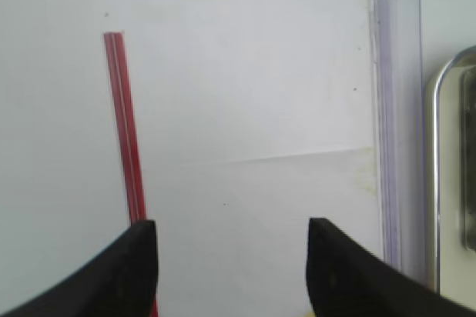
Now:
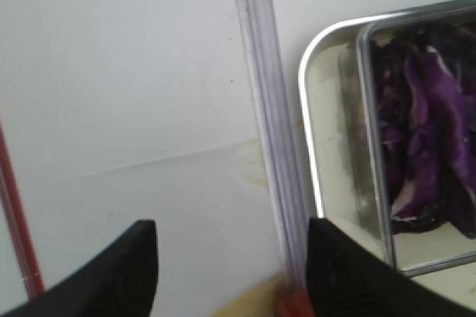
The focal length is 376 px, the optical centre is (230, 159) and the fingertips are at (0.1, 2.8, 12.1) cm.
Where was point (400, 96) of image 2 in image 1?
out of view
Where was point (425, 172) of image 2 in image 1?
out of view
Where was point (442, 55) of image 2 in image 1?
out of view
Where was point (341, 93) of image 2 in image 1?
[460, 113]
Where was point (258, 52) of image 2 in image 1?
[384, 64]
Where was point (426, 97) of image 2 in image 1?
out of view
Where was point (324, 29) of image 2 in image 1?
[461, 47]
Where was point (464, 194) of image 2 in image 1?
out of view
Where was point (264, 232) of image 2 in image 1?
[368, 239]
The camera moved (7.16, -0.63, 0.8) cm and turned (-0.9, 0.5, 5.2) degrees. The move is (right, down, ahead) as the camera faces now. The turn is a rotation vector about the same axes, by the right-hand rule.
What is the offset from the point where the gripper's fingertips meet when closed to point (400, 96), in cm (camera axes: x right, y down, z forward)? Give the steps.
Match in image 1: out of view, so can't triangulate
Depth by eye ≈ 21.6 cm
Right of the camera = (x - centre x) · depth / focal length = (400 - 230) · 21.6 / 376 = 9.8 cm
Down from the camera = (y - centre y) · depth / focal length = (96 - 159) · 21.6 / 376 = -3.6 cm
From the fingertips = (right, down, depth) - fingertips = (9.8, -3.6, 21.6) - (0.1, 2.8, 12.1) = (9.7, -6.4, 9.5) cm
Between the fingers? no
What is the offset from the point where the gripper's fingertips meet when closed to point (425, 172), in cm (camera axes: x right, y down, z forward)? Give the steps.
Match in image 1: out of view, so can't triangulate
Depth by eye ≈ 21.5 cm
Right of the camera ≈ 11.0 cm
Down from the camera ≈ 0.8 cm
From the fingertips = (right, down, depth) - fingertips = (11.0, 0.8, 21.5) - (0.1, 2.8, 12.1) = (10.9, -2.0, 9.4) cm
Between the fingers? no
